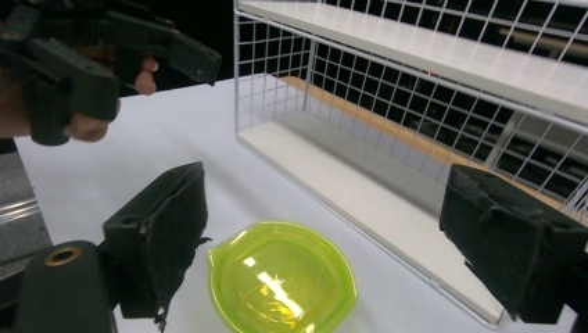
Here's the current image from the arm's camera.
the container at (x=280, y=276) z-depth: 8.9 inches
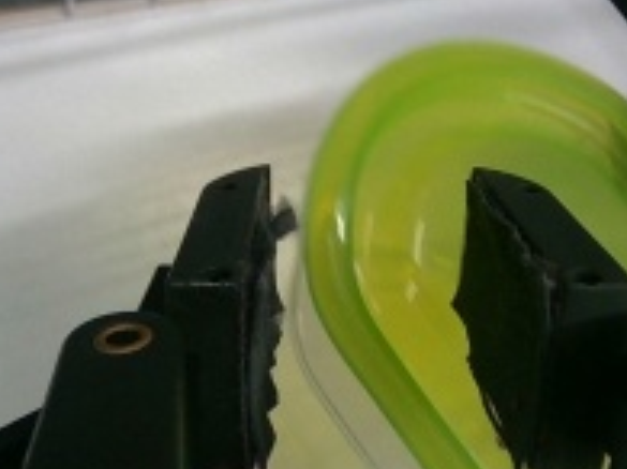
the container at (x=570, y=142) z-depth: 5.8 inches
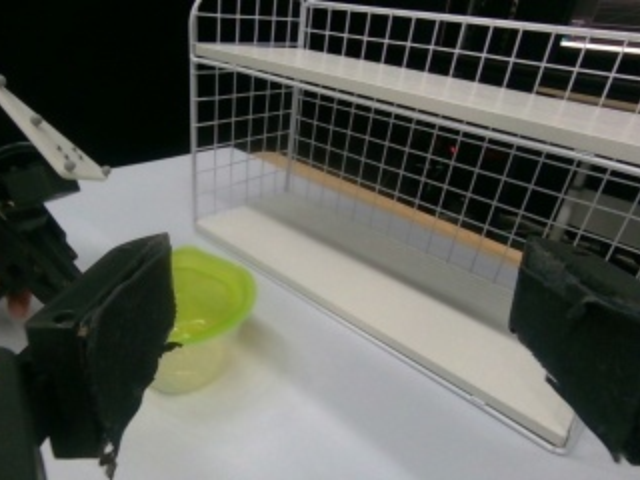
the point at (x=273, y=353) z-depth: 13.4 inches
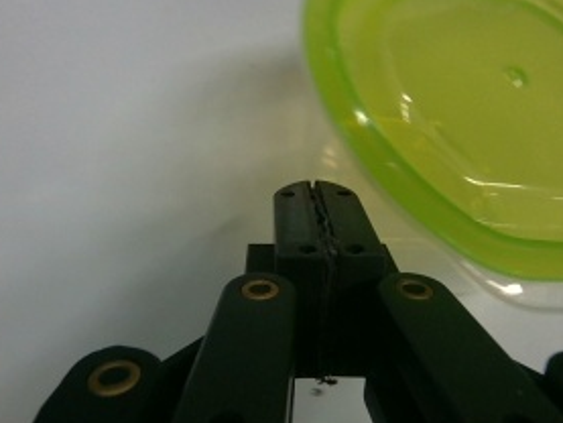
the point at (x=238, y=90) z-depth: 6.4 inches
